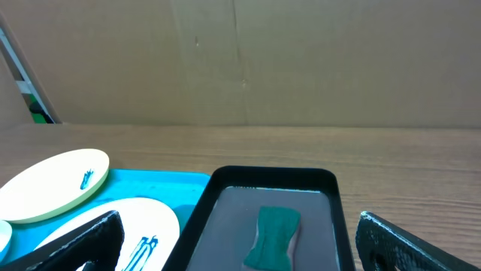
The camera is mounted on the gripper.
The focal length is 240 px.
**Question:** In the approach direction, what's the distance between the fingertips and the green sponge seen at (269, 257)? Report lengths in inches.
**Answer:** around 4.3 in

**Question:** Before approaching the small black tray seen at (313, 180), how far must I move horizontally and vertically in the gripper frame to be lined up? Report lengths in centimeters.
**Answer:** 11.3 cm right, 14.8 cm down

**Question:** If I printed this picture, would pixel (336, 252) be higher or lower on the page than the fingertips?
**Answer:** lower

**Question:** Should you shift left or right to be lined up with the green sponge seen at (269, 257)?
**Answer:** right

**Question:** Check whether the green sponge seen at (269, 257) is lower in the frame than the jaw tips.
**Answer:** yes

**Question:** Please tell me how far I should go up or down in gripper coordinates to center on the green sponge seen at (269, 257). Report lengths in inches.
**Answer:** 6.0 in down

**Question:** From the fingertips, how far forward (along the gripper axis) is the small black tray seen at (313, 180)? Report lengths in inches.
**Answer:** around 9.5 in

